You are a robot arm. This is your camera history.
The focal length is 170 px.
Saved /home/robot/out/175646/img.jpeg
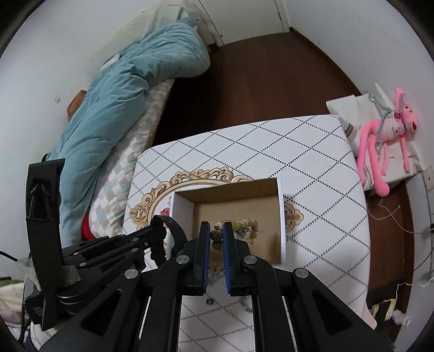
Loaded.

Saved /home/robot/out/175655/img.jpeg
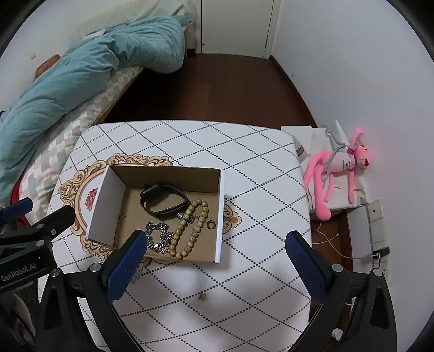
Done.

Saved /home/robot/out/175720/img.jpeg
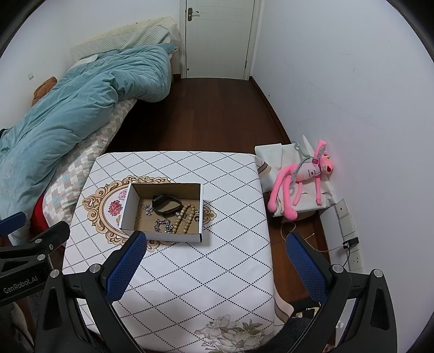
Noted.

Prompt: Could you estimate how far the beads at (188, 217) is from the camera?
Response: 40.1 centimeters

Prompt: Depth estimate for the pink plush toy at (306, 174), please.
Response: 75.6 centimeters

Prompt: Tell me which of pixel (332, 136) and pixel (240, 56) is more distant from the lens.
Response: Pixel (240, 56)

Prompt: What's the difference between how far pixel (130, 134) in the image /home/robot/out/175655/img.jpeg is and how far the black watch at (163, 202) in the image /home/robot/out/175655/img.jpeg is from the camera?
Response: 7.4 centimeters

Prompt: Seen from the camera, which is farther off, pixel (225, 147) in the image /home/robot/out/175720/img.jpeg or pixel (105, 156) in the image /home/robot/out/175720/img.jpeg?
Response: Pixel (225, 147) in the image /home/robot/out/175720/img.jpeg

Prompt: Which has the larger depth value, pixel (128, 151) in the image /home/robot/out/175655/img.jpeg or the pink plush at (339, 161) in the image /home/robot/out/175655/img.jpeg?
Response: The pink plush at (339, 161) in the image /home/robot/out/175655/img.jpeg

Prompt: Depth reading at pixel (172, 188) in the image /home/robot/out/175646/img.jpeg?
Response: 38.6 centimeters

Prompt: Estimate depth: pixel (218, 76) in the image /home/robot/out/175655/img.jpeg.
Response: 131.0 centimeters

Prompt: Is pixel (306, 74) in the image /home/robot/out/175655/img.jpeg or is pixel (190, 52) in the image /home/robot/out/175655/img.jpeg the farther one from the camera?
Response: Pixel (190, 52) in the image /home/robot/out/175655/img.jpeg

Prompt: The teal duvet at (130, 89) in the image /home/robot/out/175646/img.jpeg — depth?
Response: 48.0 centimeters

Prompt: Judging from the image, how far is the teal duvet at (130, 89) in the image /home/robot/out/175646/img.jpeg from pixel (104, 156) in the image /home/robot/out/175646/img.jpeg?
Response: 25.9 centimeters

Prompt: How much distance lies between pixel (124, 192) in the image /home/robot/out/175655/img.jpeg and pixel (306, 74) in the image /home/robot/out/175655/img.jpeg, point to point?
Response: 138.0 centimeters

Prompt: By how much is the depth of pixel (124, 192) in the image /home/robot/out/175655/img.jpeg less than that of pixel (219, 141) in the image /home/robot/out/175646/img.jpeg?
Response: 10.6 centimeters

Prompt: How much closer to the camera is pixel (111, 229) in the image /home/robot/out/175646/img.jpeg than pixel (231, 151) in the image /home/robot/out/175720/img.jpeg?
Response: 76.6 centimeters

